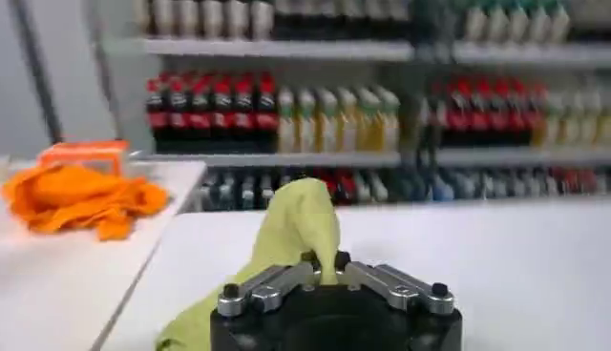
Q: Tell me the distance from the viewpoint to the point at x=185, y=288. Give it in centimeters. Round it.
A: Estimated at 41cm.
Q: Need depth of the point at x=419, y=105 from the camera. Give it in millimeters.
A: It's 999mm away.
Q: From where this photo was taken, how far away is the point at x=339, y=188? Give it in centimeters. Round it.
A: The camera is 120cm from the point at x=339, y=188.
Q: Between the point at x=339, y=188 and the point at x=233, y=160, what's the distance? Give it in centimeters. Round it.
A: Roughly 40cm.
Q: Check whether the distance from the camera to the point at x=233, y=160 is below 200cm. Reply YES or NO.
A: YES.
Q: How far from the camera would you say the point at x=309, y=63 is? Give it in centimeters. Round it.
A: About 129cm.
